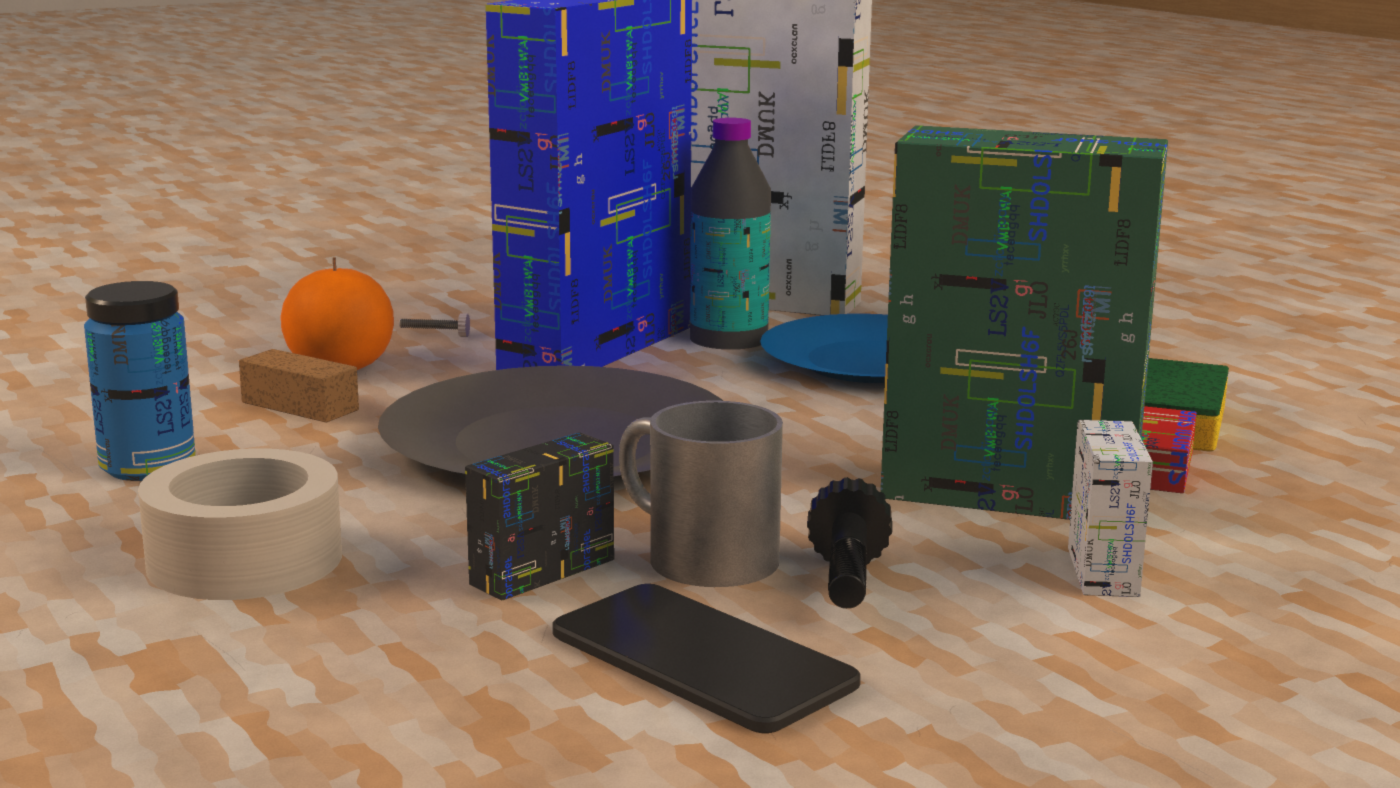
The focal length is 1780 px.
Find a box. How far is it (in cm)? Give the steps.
Location: (1109, 508)
Opposite edges: (1103, 595), (1116, 421)
Span in the image = √((1116 - 1103)² + (595 - 421)²) = 174 px
Physical span ≈ 9.8 cm
Depth = focal length · physical span / span in the image = 1780 · 9.8 / 174 = 100.3 cm
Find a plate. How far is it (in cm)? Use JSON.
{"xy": [528, 412], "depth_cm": 125.0}
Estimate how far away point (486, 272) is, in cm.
164.8
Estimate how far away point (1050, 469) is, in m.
1.071
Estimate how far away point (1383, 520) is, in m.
1.080
